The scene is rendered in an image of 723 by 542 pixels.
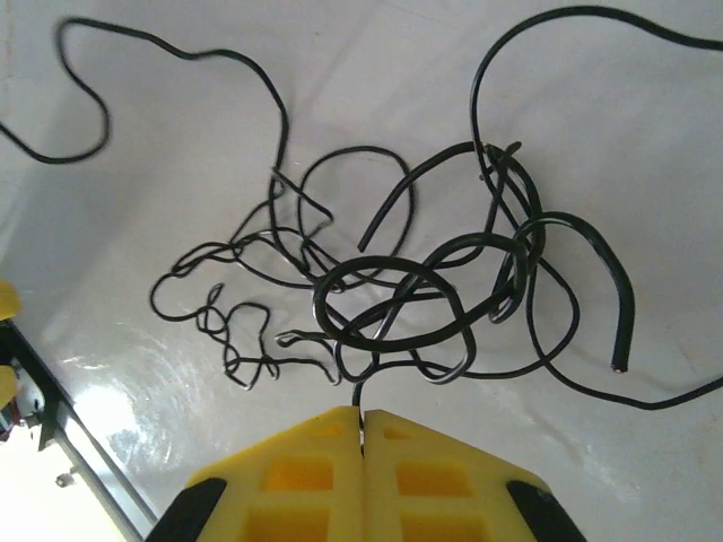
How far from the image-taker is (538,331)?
13.1cm

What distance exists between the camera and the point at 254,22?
16.7cm

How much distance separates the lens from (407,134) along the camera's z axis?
0.466ft

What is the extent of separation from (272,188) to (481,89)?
0.285ft

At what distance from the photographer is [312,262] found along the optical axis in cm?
17.1

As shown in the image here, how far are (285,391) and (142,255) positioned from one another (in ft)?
0.36

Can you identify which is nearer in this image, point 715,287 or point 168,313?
point 715,287

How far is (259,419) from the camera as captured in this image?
20.4 cm

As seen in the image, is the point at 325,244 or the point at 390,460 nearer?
the point at 390,460

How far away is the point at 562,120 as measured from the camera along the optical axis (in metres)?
0.12

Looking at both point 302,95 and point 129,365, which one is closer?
point 302,95

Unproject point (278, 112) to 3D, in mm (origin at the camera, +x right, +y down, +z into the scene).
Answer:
(-31, -60, 168)

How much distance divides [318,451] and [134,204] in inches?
7.89

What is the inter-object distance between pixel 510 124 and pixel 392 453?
96mm

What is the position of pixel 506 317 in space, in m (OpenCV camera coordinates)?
(0.044, 0.014, 0.132)

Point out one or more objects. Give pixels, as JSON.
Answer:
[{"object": "cables", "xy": [397, 294]}]

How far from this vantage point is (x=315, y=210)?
0.17m

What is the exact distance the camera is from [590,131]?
0.12m
